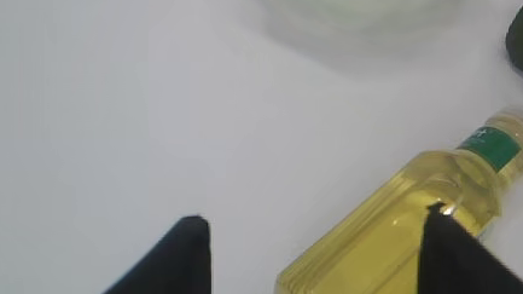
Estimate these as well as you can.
**Along the approach axis only, how far from the fingertips to the bottle near 400,253?**
17.4 cm

**In this picture, the bottle near 400,253 is left of the gripper or right?**
Right

